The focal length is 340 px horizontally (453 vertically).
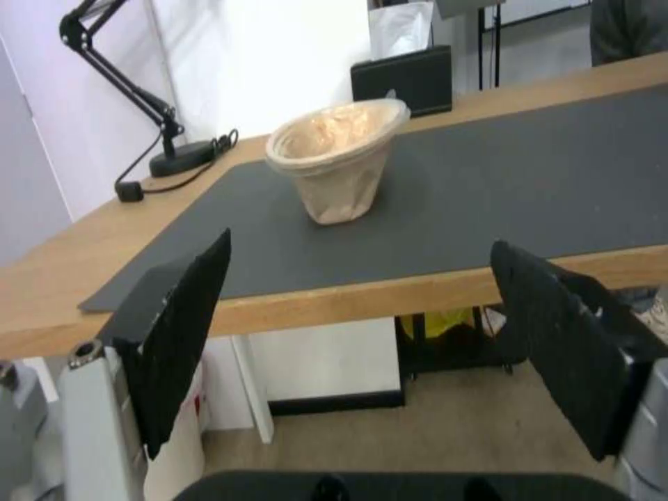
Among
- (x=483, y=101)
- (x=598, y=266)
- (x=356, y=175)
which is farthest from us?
(x=483, y=101)

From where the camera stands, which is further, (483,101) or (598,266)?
(483,101)

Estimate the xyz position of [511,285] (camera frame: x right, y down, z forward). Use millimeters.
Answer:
(60, 8, 113)

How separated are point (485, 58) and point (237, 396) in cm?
249.8

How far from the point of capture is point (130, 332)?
8.0cm

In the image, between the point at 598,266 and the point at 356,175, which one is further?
the point at 356,175

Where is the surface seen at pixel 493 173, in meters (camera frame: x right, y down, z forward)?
(0.180, -0.067, 0.379)

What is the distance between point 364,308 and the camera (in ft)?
0.896

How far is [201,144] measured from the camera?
775mm

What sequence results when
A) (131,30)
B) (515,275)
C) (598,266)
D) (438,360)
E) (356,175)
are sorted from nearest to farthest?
1. (515,275)
2. (598,266)
3. (356,175)
4. (131,30)
5. (438,360)

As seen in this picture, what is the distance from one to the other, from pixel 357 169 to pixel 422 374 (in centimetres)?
110.2

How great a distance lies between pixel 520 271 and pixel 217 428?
4.448 ft

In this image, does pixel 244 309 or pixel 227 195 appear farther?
pixel 227 195

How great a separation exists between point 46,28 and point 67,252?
2.286ft

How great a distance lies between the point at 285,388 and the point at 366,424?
0.996ft

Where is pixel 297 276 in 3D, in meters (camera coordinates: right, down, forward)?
(-0.031, 0.015, 0.296)

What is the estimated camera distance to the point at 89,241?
47.8 cm

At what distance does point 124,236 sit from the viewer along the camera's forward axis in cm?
46.4

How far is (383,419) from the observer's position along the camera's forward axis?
1.172 m

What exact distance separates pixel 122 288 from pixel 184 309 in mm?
296

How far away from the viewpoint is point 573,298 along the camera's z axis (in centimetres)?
8.6

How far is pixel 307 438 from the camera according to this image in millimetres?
1174

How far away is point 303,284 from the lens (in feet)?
0.936
